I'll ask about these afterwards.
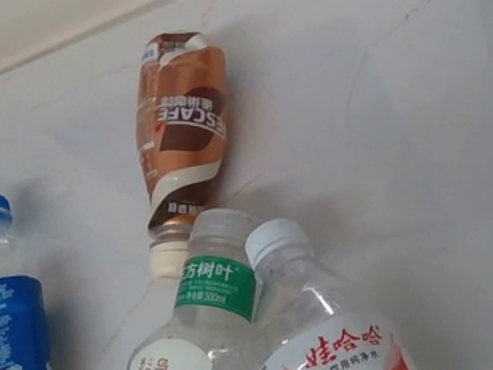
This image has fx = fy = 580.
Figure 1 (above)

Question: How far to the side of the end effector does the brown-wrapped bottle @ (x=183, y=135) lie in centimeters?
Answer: Left by 5.6 centimetres.

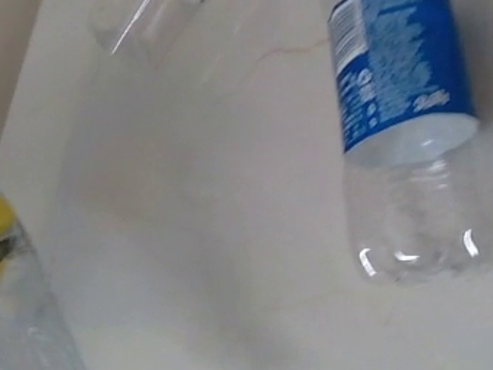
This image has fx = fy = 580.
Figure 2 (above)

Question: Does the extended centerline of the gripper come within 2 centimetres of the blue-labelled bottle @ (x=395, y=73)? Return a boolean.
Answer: False

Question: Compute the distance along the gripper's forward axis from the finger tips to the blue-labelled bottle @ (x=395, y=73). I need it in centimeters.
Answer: 17.2 centimetres.

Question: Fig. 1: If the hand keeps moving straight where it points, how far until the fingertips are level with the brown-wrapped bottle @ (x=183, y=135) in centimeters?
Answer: 25.2 centimetres.

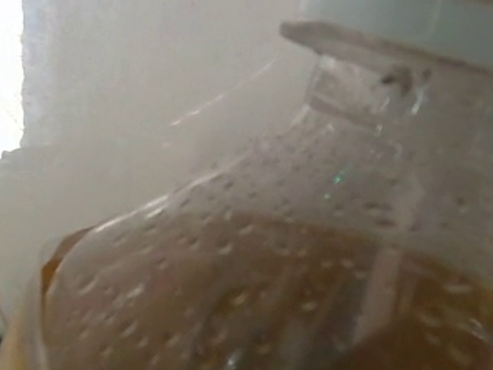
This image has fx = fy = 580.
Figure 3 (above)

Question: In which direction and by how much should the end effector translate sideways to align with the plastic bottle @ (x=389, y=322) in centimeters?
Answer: Right by 1.1 centimetres.

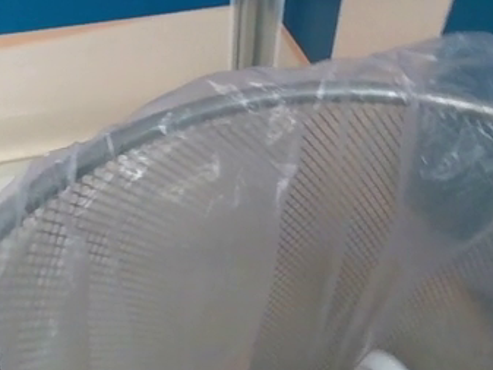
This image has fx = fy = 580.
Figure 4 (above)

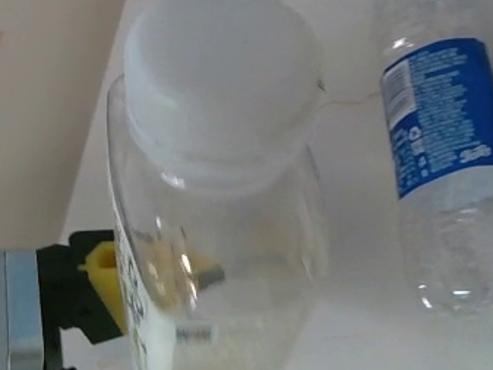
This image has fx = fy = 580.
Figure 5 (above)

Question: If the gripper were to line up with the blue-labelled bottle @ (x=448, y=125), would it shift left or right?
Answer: Right.

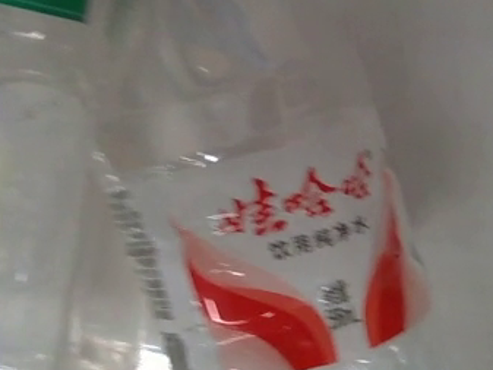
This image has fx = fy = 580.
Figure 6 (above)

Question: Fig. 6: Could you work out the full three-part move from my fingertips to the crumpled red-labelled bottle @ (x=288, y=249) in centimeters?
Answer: Right by 0.2 centimetres / up by 0.9 centimetres / forward by 2.1 centimetres.

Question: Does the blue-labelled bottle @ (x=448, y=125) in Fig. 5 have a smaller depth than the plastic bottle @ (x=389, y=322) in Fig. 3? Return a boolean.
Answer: False

